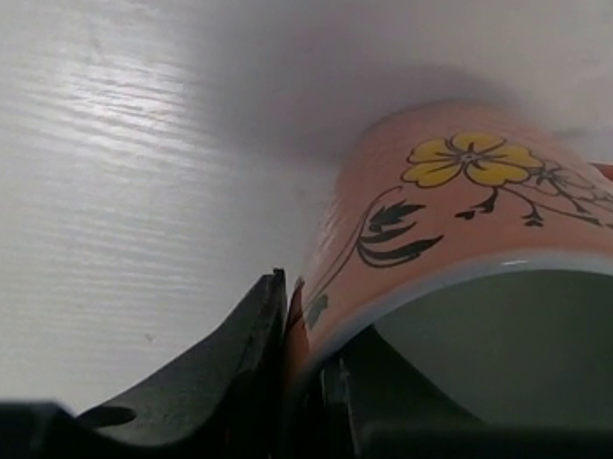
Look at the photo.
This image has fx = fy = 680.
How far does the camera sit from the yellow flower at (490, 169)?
Roughly 115 millimeters
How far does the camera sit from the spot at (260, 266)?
Roughly 213 millimeters
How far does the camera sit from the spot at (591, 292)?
Roughly 145 millimeters
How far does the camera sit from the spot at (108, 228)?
Roughly 202 millimeters
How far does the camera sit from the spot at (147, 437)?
Roughly 64 millimeters
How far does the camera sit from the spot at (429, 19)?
Roughly 179 millimeters
